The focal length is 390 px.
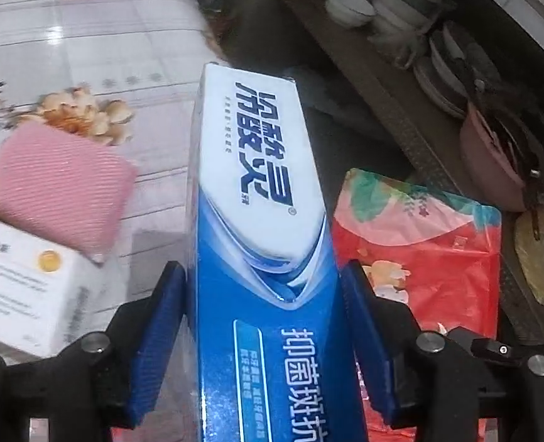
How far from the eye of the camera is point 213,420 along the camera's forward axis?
0.085 meters

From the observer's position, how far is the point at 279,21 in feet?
3.319

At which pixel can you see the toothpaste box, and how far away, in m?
(263,278), 0.112 m

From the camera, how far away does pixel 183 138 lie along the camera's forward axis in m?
0.326

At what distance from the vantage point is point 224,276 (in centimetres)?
10.9

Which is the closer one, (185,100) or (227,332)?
(227,332)

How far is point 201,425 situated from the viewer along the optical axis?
0.275 feet

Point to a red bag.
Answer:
(426, 253)

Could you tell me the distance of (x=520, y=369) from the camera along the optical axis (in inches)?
2.80

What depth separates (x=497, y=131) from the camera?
643 mm

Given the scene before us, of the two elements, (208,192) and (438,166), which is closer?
(208,192)

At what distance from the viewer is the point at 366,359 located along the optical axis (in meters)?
0.094

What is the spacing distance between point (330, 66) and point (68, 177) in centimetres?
119.2

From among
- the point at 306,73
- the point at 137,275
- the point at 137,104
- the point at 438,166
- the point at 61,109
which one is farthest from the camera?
the point at 306,73

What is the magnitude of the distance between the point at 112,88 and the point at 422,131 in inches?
23.04

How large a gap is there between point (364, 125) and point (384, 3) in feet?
1.439

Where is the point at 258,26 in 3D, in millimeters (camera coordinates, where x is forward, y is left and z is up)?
(999, 37, 551)

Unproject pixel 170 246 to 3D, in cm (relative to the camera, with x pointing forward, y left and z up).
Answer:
(27.2, 7.3, -1.9)
